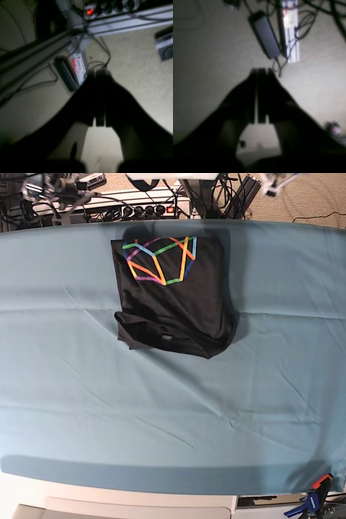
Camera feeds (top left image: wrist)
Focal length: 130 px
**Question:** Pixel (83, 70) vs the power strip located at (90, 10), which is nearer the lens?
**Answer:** power strip located at (90, 10)

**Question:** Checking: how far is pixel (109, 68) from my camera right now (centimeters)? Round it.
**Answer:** 68

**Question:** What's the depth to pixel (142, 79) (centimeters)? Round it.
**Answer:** 66

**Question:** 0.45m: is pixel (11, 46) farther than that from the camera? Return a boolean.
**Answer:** true

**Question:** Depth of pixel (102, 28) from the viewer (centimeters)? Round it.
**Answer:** 54

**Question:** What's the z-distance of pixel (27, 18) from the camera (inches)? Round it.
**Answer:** 26

